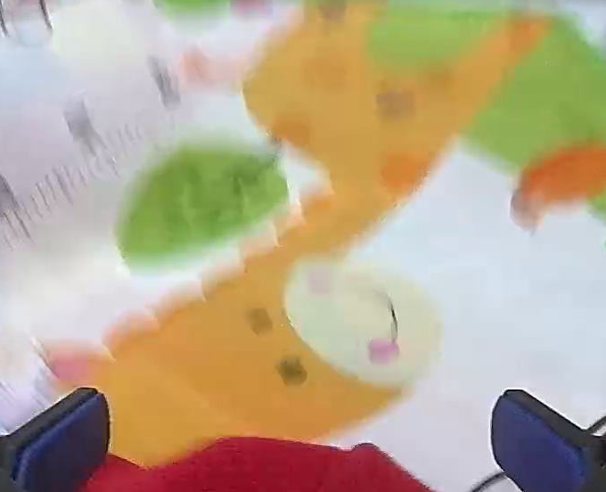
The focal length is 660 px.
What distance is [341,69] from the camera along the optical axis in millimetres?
656

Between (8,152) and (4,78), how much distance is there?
8.5 centimetres

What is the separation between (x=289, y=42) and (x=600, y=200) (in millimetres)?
356

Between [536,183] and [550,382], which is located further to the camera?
[536,183]

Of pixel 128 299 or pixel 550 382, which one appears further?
pixel 128 299

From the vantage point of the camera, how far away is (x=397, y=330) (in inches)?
15.70

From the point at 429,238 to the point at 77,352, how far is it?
0.886 feet

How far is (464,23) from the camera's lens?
2.165 ft

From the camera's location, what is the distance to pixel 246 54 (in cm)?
67.2

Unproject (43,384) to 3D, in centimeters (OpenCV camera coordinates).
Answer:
(-17.2, 9.2, 41.1)

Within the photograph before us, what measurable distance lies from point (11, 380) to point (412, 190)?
352mm

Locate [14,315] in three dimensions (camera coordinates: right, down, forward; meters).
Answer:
(-0.234, 0.056, 0.503)

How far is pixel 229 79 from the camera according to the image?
2.161ft

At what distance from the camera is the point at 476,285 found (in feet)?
1.41

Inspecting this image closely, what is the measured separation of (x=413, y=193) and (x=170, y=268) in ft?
0.69

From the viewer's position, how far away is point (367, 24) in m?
0.68

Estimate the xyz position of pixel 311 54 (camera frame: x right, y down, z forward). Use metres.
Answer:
(0.009, -0.197, 0.668)

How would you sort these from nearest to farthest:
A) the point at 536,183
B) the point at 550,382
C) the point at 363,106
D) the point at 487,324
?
the point at 550,382
the point at 487,324
the point at 536,183
the point at 363,106

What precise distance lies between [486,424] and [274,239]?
0.26 meters

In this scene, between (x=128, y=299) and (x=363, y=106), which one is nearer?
(x=128, y=299)

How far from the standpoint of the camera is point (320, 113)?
631mm

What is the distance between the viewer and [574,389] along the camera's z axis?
1.053 ft

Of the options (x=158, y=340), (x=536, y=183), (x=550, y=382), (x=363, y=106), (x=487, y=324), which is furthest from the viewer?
(x=363, y=106)
